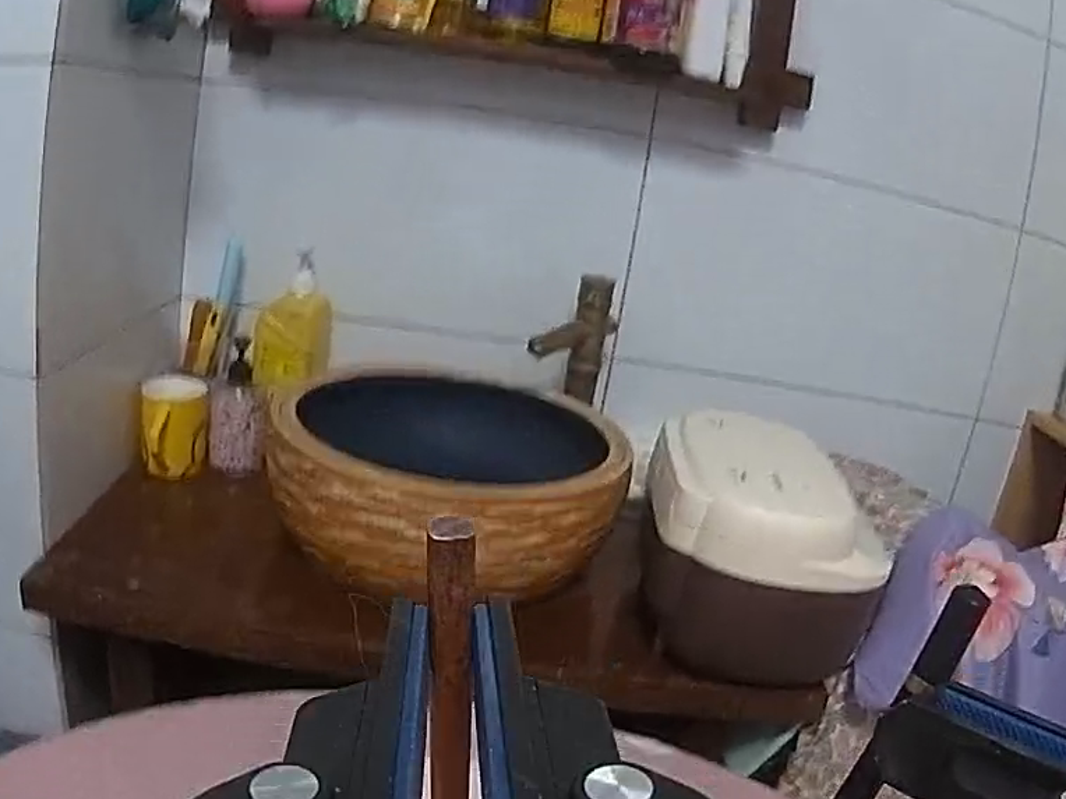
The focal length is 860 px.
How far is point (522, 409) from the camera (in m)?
1.026
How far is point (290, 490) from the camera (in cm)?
80.0
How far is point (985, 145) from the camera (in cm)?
101.1
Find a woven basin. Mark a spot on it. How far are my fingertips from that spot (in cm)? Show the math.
Where the fingertips would meet: at (449, 626), depth ≈ 13.1 cm
Woven basin: at (406, 441), depth ≈ 101.5 cm
Forward = object depth − fingertip depth = 101.5 − 13.1 = 88.4 cm
Right of the fingertips ≈ -5.2 cm
Down from the fingertips ≈ 1.0 cm
Total distance = √(forward² + right² + down²) = √(88.4² + (-5.2)² + 1.0²) = 88.6 cm
